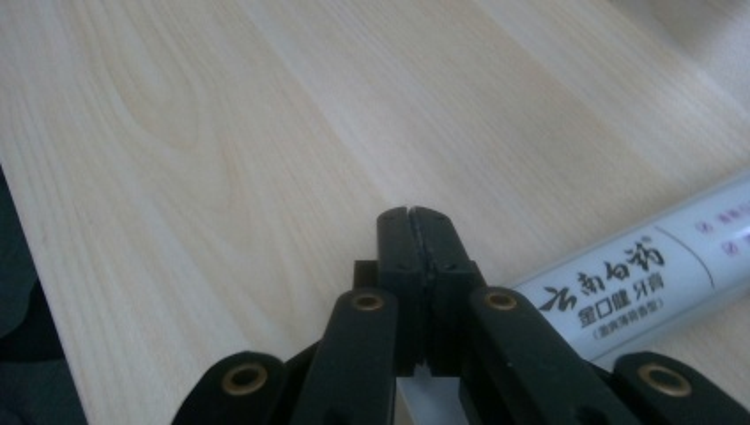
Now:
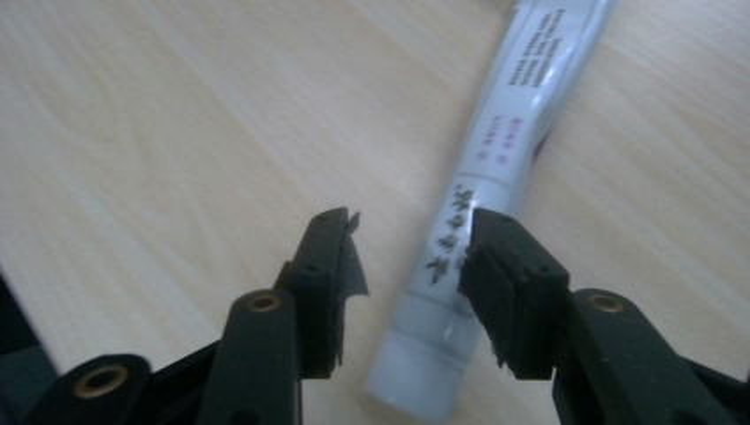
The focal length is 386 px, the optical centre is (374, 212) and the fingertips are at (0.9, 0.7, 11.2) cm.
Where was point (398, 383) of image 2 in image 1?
out of view
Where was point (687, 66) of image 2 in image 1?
out of view
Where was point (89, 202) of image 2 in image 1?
[155, 221]
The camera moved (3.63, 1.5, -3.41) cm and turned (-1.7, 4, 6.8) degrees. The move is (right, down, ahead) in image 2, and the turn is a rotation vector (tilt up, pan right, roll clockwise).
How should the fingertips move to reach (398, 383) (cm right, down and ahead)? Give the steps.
Match in image 1: out of view, so can't triangulate
Depth ≈ 12.7 cm
Right of the camera = (x - centre x) * depth / focal length = (398 - 374) * 12.7 / 386 = 0.8 cm
Down from the camera = (y - centre y) * depth / focal length = (383 - 212) * 12.7 / 386 = 5.6 cm
From the fingertips = (right, down, depth) - fingertips = (0.8, 5.6, 12.7) - (0.9, 0.7, 11.2) = (-0.1, 4.9, 1.5) cm
Between the fingers? no
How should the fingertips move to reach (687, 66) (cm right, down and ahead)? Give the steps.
Match in image 1: out of view, so can't triangulate
Depth ≈ 17.8 cm
Right of the camera ≈ 14.6 cm
Down from the camera ≈ -6.8 cm
From the fingertips = (right, down, depth) - fingertips = (14.6, -6.8, 17.8) - (0.9, 0.7, 11.2) = (13.7, -7.5, 6.6) cm
Between the fingers? no
